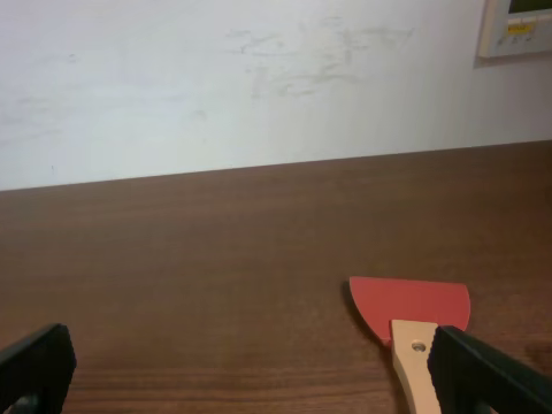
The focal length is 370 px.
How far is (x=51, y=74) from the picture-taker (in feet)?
1.76

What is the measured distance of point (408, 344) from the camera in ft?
0.93

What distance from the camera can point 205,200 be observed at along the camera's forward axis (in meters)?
0.54

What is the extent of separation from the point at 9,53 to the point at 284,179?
45.2cm

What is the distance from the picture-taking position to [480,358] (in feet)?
0.25

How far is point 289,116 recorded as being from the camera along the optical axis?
0.60m

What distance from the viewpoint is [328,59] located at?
22.16 inches

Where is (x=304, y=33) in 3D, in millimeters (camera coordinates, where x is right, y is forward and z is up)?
(40, 544, 251)

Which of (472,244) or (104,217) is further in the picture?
(104,217)

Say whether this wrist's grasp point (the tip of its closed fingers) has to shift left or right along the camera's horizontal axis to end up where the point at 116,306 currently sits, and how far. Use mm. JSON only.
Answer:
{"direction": "left", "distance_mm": 149}

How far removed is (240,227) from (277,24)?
0.978 feet

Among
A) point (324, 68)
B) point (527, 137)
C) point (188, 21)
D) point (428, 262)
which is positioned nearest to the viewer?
point (428, 262)

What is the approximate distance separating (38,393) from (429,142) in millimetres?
653

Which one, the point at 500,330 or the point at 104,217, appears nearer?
the point at 500,330

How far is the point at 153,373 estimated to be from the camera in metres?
0.29

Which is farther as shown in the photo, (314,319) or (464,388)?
(314,319)

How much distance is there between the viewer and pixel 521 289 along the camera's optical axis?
1.145 feet

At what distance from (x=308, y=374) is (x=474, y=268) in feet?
0.67

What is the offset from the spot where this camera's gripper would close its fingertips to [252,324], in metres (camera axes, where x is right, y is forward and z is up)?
(-0.014, 0.232, -0.069)

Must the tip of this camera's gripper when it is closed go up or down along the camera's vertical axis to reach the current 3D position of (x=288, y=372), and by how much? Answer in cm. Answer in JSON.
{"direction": "down", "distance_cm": 9.1}

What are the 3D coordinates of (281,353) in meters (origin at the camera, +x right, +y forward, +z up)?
(0.004, 0.300, -0.117)

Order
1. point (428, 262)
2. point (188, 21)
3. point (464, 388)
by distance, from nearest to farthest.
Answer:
point (464, 388), point (428, 262), point (188, 21)

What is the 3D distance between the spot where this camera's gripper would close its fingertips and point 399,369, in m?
0.22

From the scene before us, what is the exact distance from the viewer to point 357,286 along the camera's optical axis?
0.34 m

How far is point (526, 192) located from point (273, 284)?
0.36 meters

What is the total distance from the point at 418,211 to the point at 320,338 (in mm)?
241

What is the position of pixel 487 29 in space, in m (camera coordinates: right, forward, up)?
(0.304, 0.560, 0.258)
